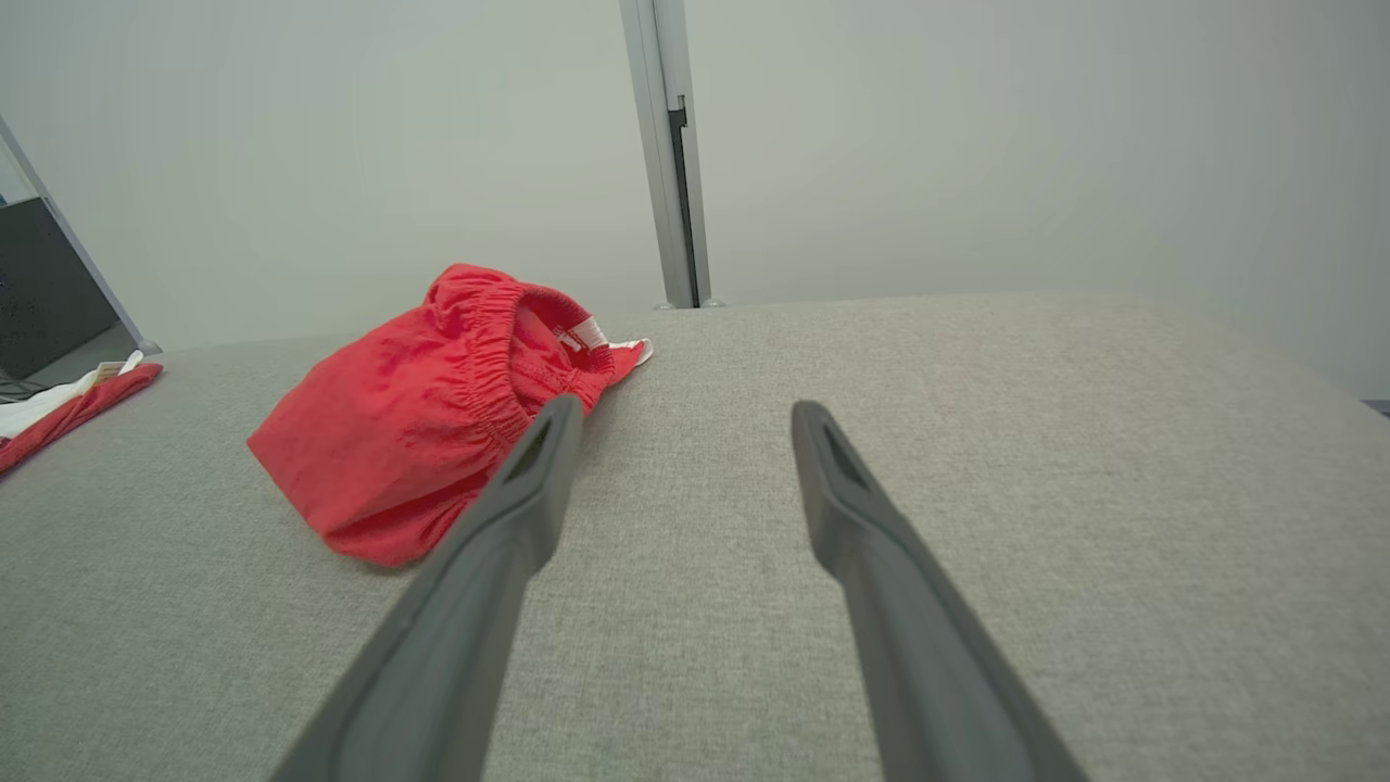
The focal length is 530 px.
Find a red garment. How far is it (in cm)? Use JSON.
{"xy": [383, 443], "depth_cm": 20.0}
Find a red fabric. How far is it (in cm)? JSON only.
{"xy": [103, 394], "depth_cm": 40.3}
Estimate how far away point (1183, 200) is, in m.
0.584
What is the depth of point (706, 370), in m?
0.336
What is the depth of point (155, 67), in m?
0.647
